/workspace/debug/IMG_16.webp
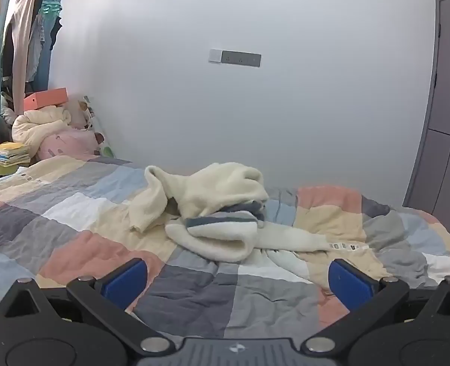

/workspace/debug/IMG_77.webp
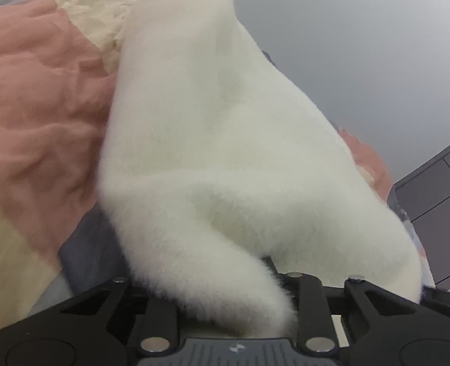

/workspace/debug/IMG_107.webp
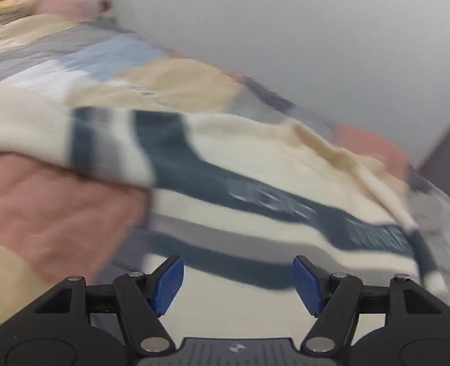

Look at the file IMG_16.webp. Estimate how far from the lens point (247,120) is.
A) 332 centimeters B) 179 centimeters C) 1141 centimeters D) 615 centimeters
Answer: B)
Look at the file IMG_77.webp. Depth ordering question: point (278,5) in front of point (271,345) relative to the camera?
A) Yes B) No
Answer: B)
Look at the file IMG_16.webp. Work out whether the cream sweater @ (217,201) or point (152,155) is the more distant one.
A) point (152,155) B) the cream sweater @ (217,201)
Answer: A)
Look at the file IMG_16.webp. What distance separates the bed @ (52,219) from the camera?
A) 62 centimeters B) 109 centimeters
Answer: A)
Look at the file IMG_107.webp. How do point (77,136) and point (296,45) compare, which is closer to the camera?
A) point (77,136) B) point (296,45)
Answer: A)
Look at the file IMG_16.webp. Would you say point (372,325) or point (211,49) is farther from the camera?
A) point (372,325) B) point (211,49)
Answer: B)
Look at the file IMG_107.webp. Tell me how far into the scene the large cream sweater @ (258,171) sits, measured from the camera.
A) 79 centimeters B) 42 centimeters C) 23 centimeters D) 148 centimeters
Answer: B)
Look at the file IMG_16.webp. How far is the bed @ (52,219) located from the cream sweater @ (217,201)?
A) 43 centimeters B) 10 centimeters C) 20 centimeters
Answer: A)
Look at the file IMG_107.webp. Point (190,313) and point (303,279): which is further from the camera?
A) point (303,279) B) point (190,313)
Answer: B)
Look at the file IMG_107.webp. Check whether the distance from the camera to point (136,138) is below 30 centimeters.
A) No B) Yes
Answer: A)
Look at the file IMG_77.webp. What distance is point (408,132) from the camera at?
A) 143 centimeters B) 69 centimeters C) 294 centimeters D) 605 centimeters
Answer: A)
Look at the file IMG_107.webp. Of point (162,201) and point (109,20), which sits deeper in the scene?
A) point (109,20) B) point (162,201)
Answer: A)
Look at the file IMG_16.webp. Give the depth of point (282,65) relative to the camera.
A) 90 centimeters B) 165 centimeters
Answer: B)
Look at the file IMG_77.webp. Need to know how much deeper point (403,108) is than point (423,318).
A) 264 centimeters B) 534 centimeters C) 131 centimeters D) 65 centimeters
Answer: C)
